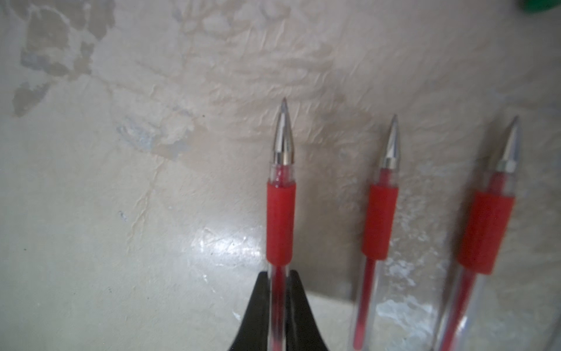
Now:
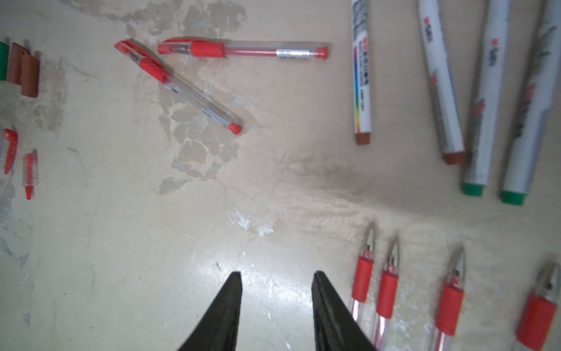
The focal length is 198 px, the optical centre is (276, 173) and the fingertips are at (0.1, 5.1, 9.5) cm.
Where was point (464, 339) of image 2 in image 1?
[502, 277]
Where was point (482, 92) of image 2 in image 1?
out of view
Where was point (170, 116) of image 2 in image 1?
out of view
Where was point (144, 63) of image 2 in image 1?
out of view
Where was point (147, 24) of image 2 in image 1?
out of view
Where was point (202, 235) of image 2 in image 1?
[91, 172]
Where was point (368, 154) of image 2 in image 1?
out of view
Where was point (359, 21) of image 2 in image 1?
out of view
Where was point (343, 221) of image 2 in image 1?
[302, 110]
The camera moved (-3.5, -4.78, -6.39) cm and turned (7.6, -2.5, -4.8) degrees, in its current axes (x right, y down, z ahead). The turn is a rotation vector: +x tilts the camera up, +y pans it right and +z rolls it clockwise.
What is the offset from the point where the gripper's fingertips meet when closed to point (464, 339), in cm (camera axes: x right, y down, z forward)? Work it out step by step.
Same point in image 1: (502, 277)
Lens distortion: small
With the camera's turn undone = (502, 277) rotated by (-7.6, 2.5, 4.8) degrees = (534, 343)
Disparity in x = 534 − 464 = 70 px
Pixels from centre = 534 − 276 = 258 px
Depth = (focal length × move right − pixels from centre × move ahead) ÷ disparity = (198 × (-3.5) − 258 × (-6.39)) ÷ 70 = (-693 − (-1648.62)) ÷ 70 = 955.62 ÷ 70 = 13.7 cm
Right of the camera ≈ 13.1 cm
Down from the camera ≈ 10.7 cm
From the fingertips = (right, down, depth) − fingertips = (13.1, 10.7, 13.7) − (0.1, 5.1, 9.5) = (13.0, 5.6, 4.2) cm
Between the fingers? no
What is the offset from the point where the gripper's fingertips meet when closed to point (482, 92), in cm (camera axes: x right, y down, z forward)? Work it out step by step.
Same point in image 1: out of view, so can't triangulate
Estimated depth ≈ 12.4 cm
Right of the camera ≈ 12.9 cm
Down from the camera ≈ -4.8 cm
From the fingertips = (right, down, depth) − fingertips = (12.9, -4.8, 12.4) − (0.1, 5.1, 9.5) = (12.8, -9.9, 2.9) cm
Between the fingers? no
